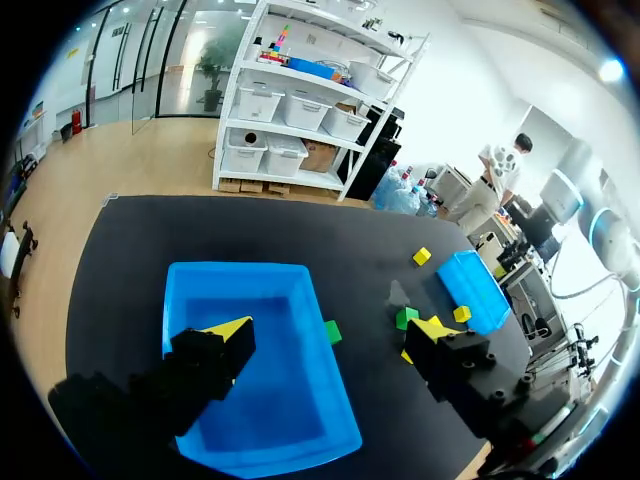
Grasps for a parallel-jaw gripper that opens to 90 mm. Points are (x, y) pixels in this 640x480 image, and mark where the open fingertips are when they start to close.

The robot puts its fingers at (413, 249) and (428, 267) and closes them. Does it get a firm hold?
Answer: Yes

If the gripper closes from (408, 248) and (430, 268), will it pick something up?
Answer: Yes

